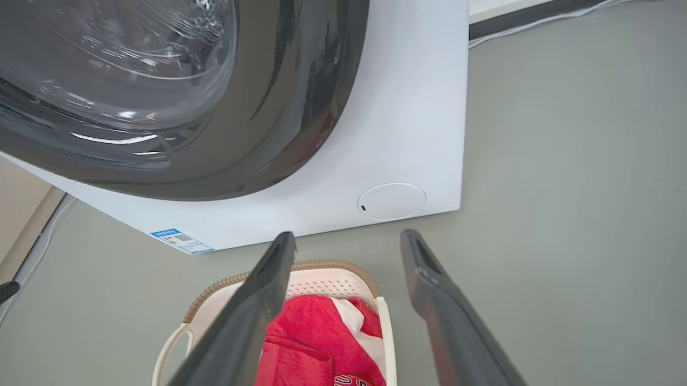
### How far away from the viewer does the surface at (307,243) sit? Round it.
0.48 m

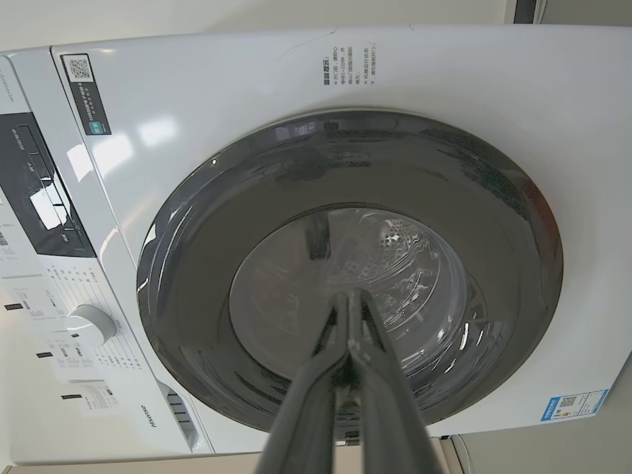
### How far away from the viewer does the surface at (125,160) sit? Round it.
0.28 m

